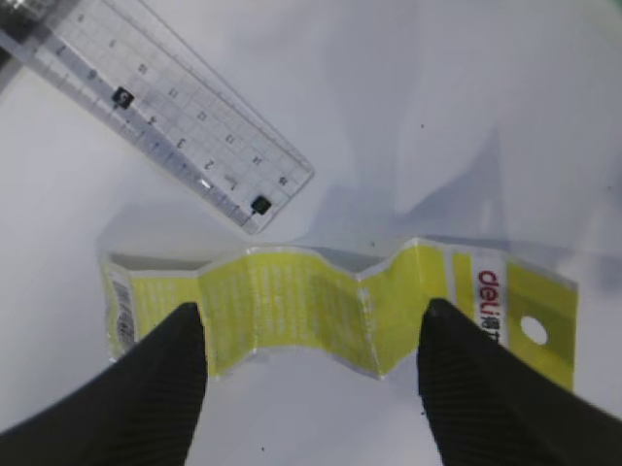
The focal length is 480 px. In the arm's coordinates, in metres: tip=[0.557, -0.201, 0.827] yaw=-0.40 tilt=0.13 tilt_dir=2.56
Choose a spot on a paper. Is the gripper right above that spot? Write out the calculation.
Paper: at (293, 296)
Spot straight below the gripper: (318, 263)
Error right in the image ≈ -0.008 m
Error up in the image ≈ -0.014 m
Image right, in the arm's axes = (cos(yaw), sin(yaw)) = (cos(-0.40), sin(-0.40)) = (0.921, -0.389)
Image up, in the arm's axes = (-sin(yaw), cos(yaw)) = (0.389, 0.921)
Move = error right × image right + error up × image up = -0.008 × (0.921, -0.389) + (-0.014) × (0.389, 0.921) = (-0.013, -0.010) m
Target = tip + move = (0.557, -0.201) + (-0.013, -0.010) = (0.544, -0.211) m
Length of the move = √((-0.013)² + (-0.010)²) = 0.016 m
Lined up (within 0.02 m)? 0.016 < 0.02, so yes
